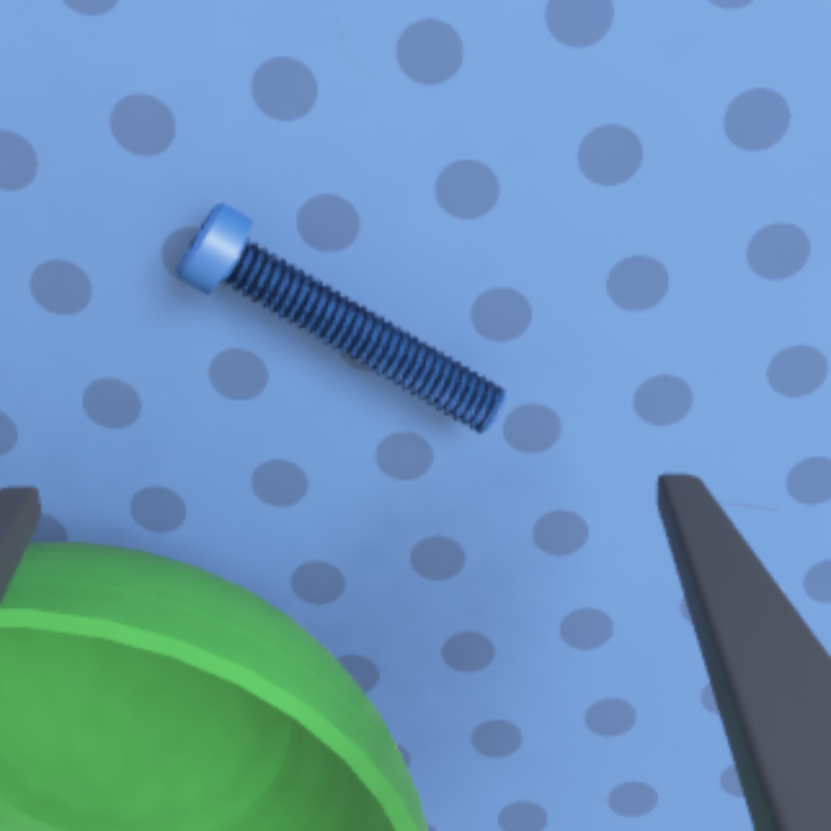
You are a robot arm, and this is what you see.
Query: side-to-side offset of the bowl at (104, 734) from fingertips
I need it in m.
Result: Roughly 0.047 m left.
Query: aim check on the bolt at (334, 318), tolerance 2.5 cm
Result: yep
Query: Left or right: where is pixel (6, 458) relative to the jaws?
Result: From what I can see, left.
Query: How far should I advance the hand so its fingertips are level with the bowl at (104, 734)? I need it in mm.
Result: Roughly 36 mm ahead of the tips.
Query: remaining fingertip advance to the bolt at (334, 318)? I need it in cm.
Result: Looks like 2.9 cm.
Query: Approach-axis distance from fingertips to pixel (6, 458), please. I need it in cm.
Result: Something like 3.9 cm.
